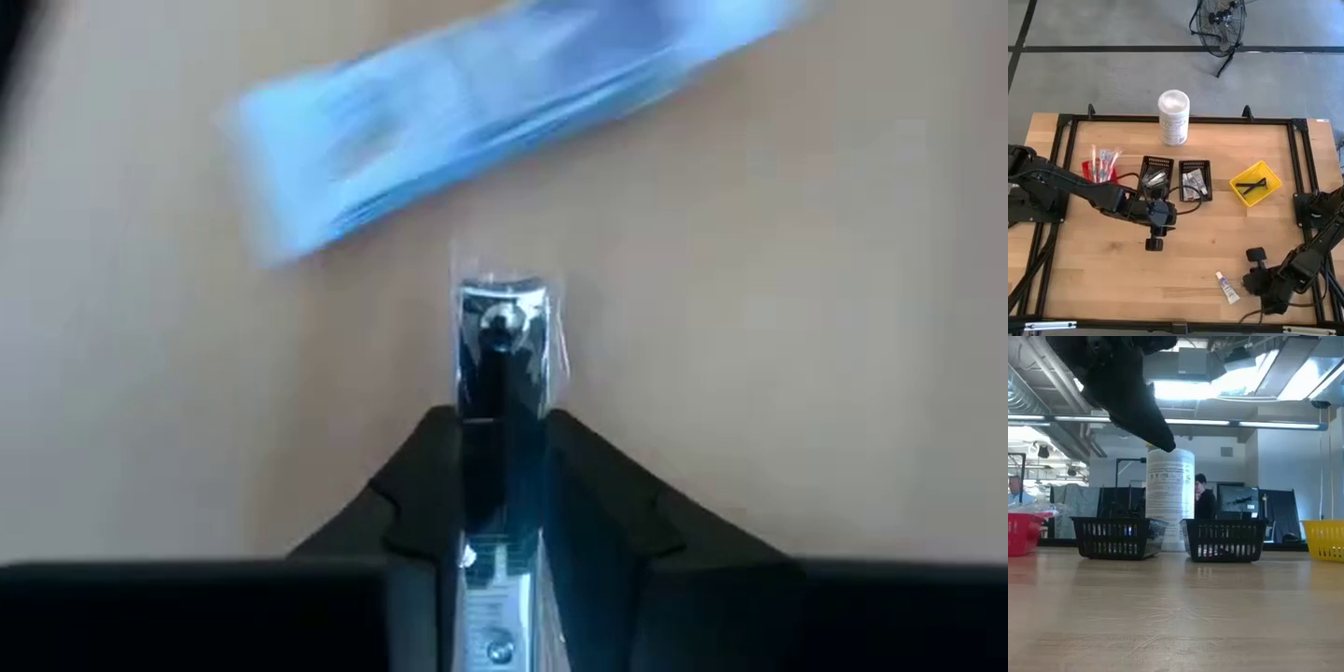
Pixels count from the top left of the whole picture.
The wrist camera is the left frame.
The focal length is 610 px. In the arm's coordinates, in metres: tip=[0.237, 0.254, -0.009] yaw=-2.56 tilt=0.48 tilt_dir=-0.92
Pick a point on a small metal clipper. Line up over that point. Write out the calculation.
Small metal clipper: pixel (502, 355)
Spot straight below the gripper: (504, 435)
Gap right in the picture ≈ -0.001 m
Gap up in the picture ≈ 0.013 m
Picture right, in the arm's axes = (cos(yaw), sin(yaw)) = (cos(-2.56), sin(-2.56)) = (-0.836, -0.549)
Picture up, in the arm's axes = (-sin(yaw), cos(yaw)) = (0.549, -0.836)
Move = gap right × picture right + gap up × picture up = -0.001 × (-0.836, -0.549) + 0.013 × (0.549, -0.836) = (0.008, -0.010) m
New position = tip + move = (0.237, 0.254) + (0.008, -0.010) = (0.245, 0.244) m
Length of the move = √(0.008² + (-0.010)²) = 0.013 m
Lined up before moving (within 0.02 m)? 0.013 < 0.02, so yes
